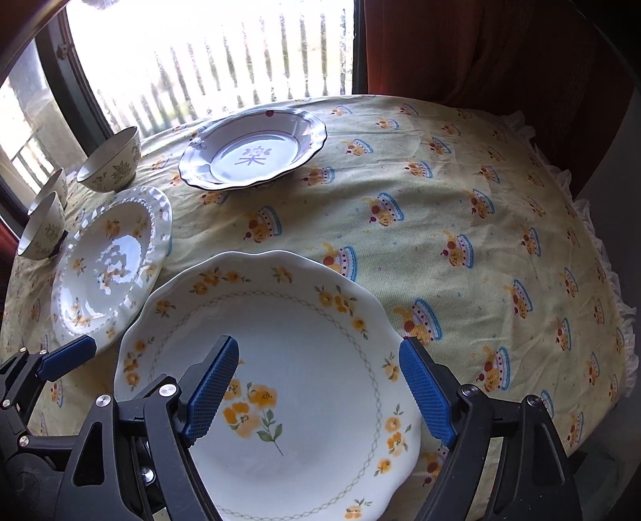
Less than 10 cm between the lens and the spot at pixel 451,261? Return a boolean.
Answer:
False
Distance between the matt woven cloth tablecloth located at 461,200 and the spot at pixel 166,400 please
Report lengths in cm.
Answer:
~29.3 cm.
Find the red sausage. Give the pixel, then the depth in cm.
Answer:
Not in view.
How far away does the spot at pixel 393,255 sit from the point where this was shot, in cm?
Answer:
~20.7 cm.
